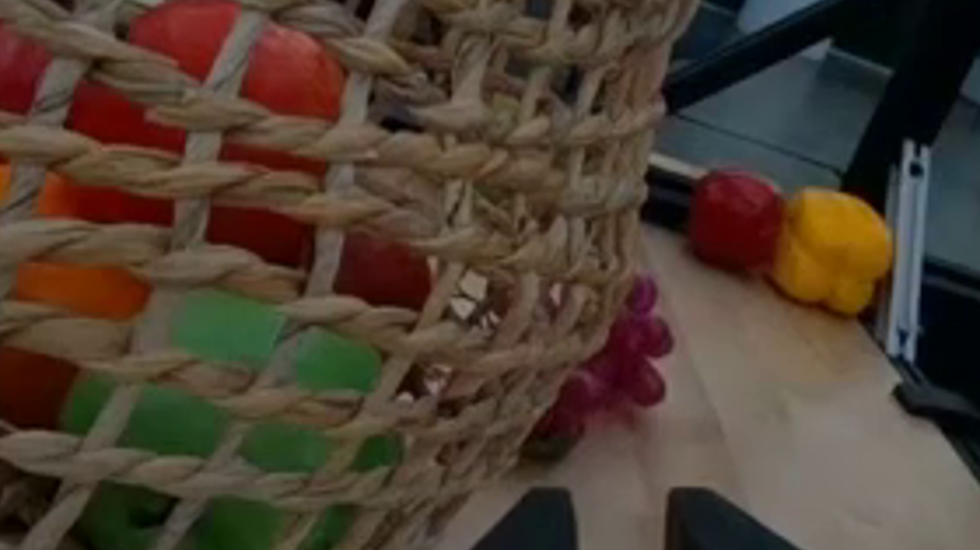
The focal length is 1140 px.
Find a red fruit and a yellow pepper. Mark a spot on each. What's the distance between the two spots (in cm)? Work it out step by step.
Red fruit: pixel (736, 201), depth ≈ 71.0 cm
Yellow pepper: pixel (838, 246), depth ≈ 70.4 cm
Offset across the image ≈ 6.9 cm
Depth offset = 71.0 - 70.4 = 0.6 cm
Total distance = √(offset across the image² + depth offset²) = √(6.9² + 0.6²) = 6.9 cm
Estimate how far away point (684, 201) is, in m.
0.753
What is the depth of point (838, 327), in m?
0.680
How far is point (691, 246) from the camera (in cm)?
73.0
